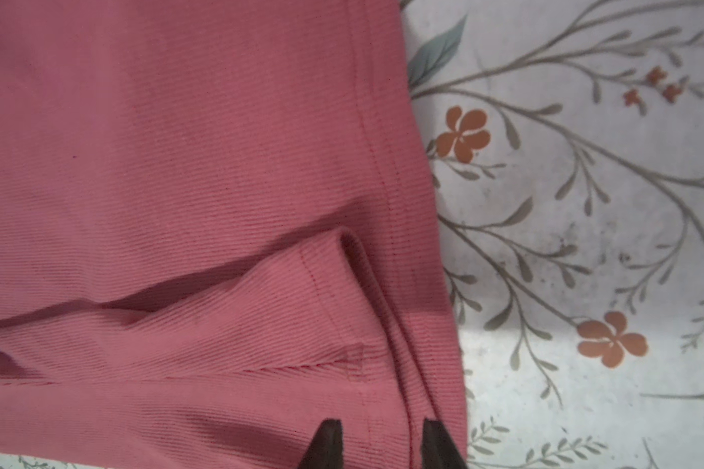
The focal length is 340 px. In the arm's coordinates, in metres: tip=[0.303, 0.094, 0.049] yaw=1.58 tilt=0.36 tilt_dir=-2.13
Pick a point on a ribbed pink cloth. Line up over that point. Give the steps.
Ribbed pink cloth: at (159, 126)
Where the gripper would land: (401, 380)
Error right in the picture ~ -0.080 m
Error up in the picture ~ 0.079 m
Picture right, in the arm's axes = (cos(yaw), sin(yaw)) = (cos(1.58), sin(1.58)) = (-0.009, 1.000)
Picture up, in the arm's axes = (-sin(yaw), cos(yaw)) = (-1.000, -0.009)
Move = error right * picture right + error up * picture up = -0.080 * (-0.009, 1.000) + 0.079 * (-1.000, -0.009) = (-0.078, -0.081) m
New position = tip + move = (0.303, 0.094) + (-0.078, -0.081) = (0.225, 0.013) m
Length of the move = sqrt((-0.078)**2 + (-0.081)**2) = 0.112 m
Lined up before the move (within 0.02 m)? 0.112 >= 0.02, so no
